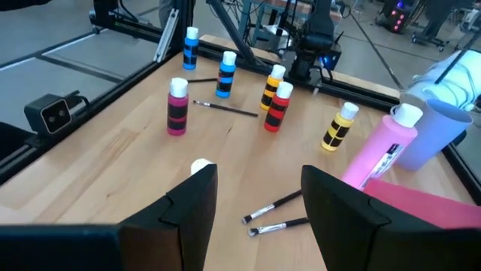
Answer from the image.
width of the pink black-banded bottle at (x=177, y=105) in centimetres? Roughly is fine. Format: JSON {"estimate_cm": 3}
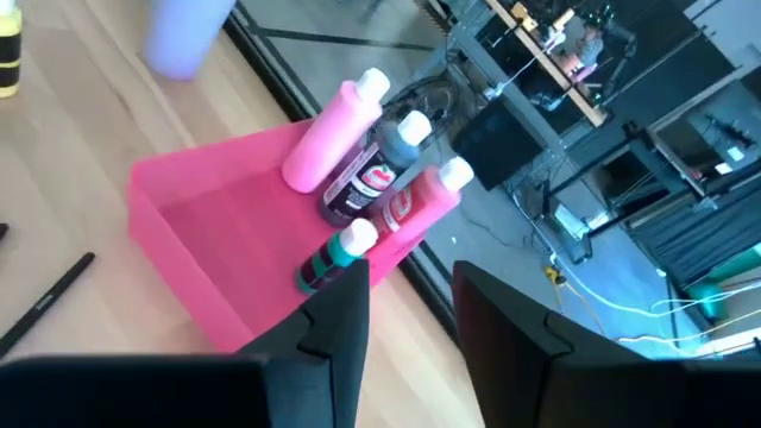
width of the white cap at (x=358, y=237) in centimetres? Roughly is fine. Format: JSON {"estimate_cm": 3}
